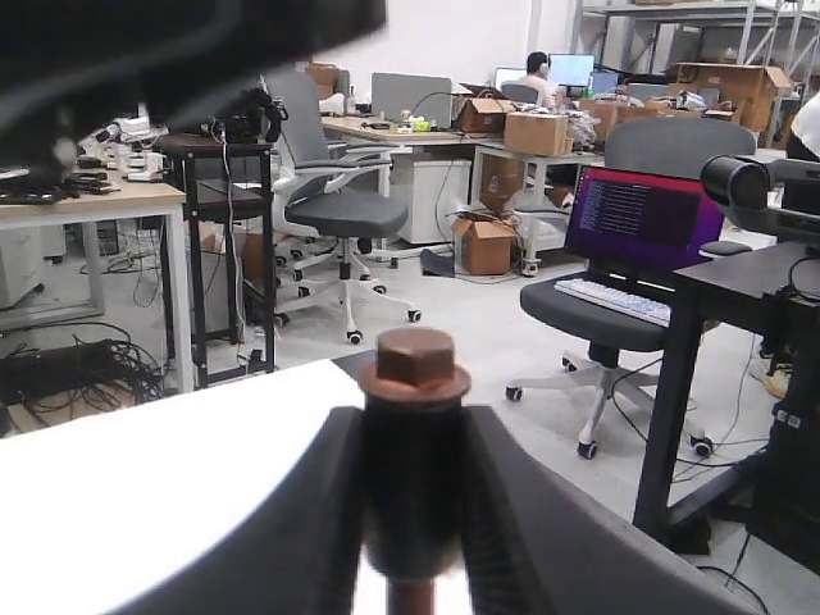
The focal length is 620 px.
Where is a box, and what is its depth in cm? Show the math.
Position in the image: (531, 133)
Edges: (505, 132), (566, 136)
Apparent size = √((566 - 505)² + (136 - 132)²) = 61 px
True size ≈ 30.8 cm
Distance from the camera = focal length · true size / apparent size = 620 · 30.8 / 61 = 313.0 cm
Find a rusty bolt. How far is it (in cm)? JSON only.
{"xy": [414, 370], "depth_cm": 10.7}
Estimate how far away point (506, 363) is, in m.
2.364
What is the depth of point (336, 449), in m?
0.097
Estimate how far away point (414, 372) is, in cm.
10.7
